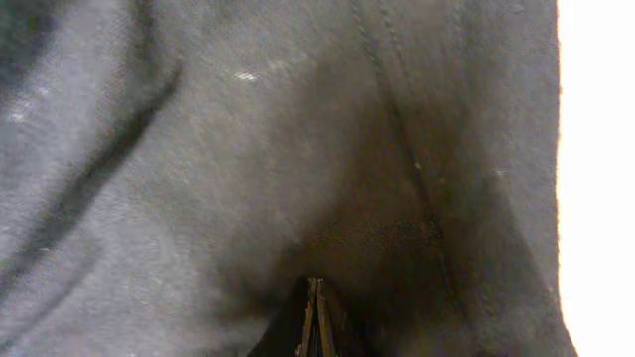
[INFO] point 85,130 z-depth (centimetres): 9.6
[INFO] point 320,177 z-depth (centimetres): 9.2
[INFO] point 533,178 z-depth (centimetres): 8.7
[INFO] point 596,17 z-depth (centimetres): 8.0
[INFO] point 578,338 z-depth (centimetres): 9.4
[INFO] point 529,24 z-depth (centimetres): 8.1
